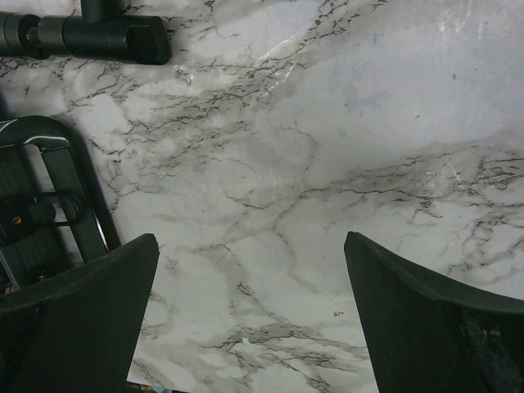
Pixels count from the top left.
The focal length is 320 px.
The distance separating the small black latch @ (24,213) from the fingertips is 191 millimetres.
